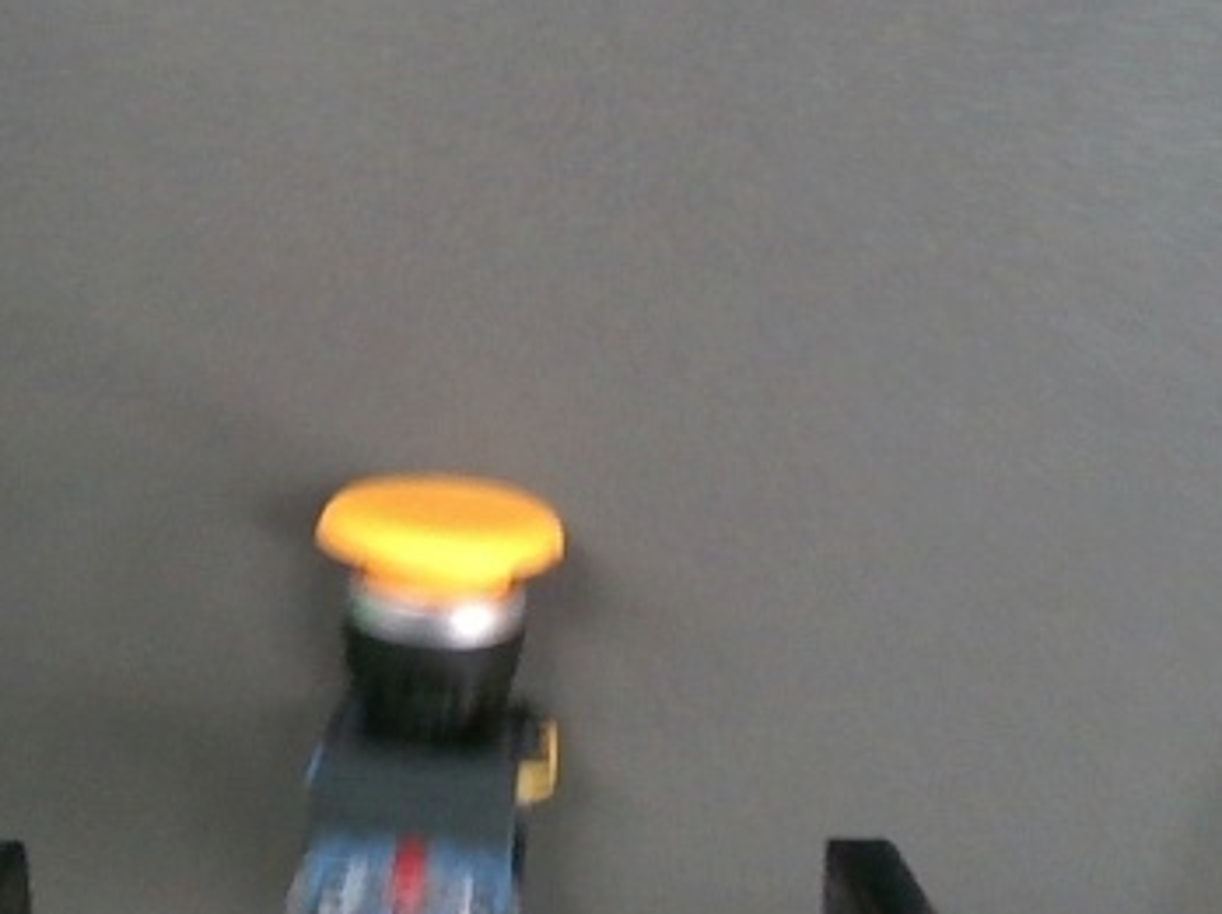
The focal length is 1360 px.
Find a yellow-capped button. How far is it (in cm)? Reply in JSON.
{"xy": [428, 537], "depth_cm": 21.6}
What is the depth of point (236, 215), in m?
0.236
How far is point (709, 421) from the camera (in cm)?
23.7
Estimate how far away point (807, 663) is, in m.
0.241
